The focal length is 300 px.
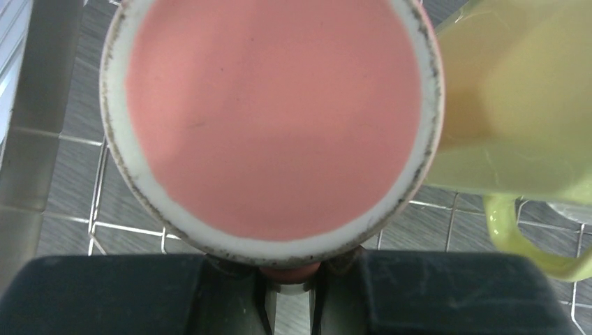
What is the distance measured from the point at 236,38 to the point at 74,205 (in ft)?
0.635

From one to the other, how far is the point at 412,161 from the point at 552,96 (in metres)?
0.037

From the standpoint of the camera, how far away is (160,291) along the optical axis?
0.104 feet

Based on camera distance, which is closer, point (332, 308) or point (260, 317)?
point (332, 308)

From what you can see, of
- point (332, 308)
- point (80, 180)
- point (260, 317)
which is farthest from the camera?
point (80, 180)

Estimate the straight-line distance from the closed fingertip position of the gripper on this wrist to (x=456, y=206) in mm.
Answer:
132

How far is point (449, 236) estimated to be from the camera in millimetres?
211

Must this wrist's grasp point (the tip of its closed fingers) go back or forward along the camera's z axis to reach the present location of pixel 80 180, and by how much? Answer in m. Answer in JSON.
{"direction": "forward", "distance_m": 0.050}

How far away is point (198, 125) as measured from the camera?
0.070 metres

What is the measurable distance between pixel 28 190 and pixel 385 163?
236 millimetres

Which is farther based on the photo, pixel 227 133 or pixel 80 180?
pixel 80 180

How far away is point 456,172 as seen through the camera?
11.6 centimetres

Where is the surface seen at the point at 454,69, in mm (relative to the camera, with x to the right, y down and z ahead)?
(51, -32, 96)

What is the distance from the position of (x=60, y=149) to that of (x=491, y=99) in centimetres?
24.1

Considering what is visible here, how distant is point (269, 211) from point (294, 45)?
3.9cm

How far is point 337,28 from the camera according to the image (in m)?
0.070

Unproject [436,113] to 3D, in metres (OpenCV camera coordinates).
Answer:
(0.033, -0.013, 0.070)

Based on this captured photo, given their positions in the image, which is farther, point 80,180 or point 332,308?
point 80,180

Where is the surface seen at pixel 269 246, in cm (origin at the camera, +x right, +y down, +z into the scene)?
(-0.6, 1.7, 6.7)

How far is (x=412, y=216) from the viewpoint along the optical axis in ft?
0.692

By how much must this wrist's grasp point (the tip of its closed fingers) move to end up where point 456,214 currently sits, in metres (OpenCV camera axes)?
(0.116, 0.014, 0.063)

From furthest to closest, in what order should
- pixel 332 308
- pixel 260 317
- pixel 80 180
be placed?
pixel 80 180, pixel 260 317, pixel 332 308

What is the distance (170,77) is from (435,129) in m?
0.063

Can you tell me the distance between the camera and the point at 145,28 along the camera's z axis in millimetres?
70

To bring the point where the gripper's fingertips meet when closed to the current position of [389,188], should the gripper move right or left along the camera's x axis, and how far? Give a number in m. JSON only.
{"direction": "right", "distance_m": 0.024}

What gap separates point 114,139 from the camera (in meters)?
0.070

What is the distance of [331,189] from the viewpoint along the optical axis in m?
0.069
